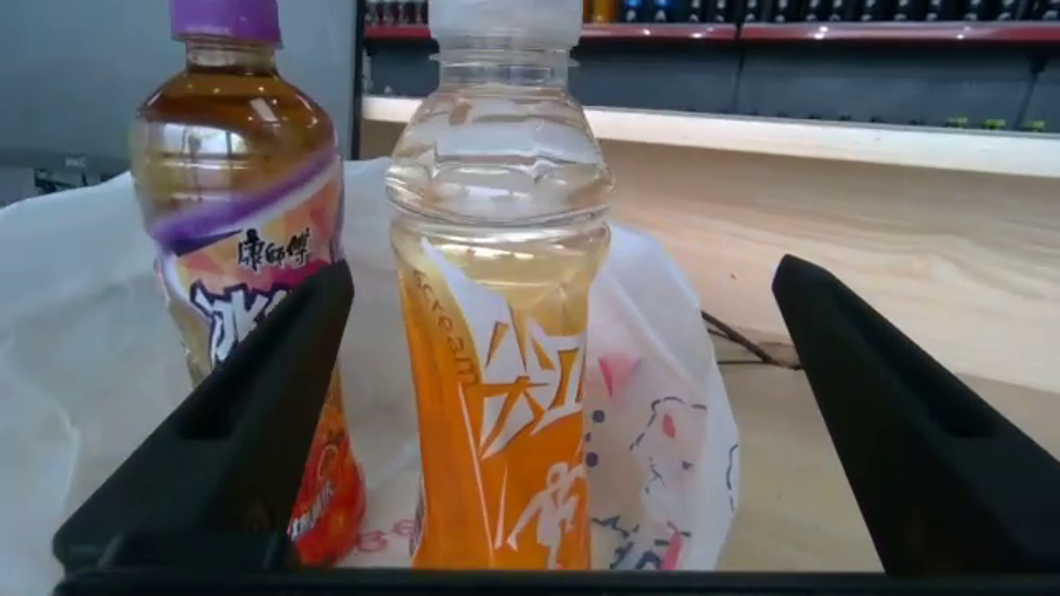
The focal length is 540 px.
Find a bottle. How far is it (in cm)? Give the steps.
Position in the image: (499, 176)
Edges: (401, 284), (588, 284)
Size in the image = 588 - 401 = 187 px
Physical size ~ 5.1 cm
Depth = focal length * physical size / size in the image = 540 * 5.1 / 187 = 14.7 cm
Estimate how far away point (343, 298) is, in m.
0.116
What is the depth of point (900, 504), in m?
0.081
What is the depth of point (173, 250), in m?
0.165
